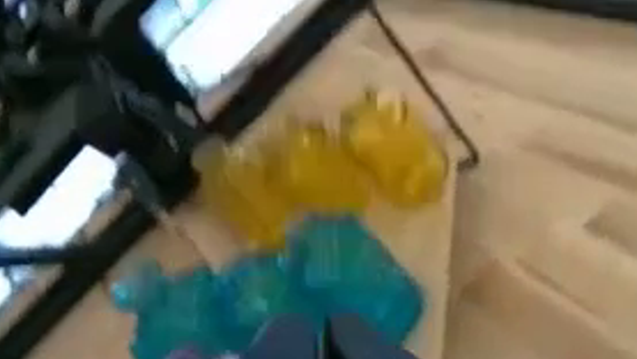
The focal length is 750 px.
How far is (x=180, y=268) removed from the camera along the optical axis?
33.56 inches

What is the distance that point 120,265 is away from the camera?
37.17 inches

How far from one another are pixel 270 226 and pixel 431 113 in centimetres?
22.3

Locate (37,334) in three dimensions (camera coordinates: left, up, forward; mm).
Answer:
(372, -205, 949)

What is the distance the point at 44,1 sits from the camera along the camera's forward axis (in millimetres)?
676

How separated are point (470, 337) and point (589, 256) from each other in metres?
0.100

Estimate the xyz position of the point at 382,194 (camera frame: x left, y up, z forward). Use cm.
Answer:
(-5.1, -1.3, 62.0)

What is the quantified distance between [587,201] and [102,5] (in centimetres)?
99.6

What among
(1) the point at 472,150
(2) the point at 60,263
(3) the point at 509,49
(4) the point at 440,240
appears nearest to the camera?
(4) the point at 440,240

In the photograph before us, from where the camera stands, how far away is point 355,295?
1.638 ft

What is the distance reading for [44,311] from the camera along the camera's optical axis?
3.156 feet

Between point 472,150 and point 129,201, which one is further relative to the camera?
point 129,201

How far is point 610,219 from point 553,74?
18.3cm

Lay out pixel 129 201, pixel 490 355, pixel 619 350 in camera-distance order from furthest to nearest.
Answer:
pixel 129 201
pixel 490 355
pixel 619 350

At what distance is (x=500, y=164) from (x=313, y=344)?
0.581 meters

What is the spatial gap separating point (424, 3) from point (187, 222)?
384 millimetres

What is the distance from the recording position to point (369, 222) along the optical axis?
0.627 metres

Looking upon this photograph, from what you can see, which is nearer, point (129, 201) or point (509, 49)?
point (509, 49)

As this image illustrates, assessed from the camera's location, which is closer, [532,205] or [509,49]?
[532,205]

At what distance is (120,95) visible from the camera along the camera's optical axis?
89.9 cm

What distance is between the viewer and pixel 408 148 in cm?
58.8

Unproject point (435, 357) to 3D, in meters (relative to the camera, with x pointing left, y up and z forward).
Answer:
(-0.077, -0.119, 0.505)

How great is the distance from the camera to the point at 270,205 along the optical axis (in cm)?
62.2
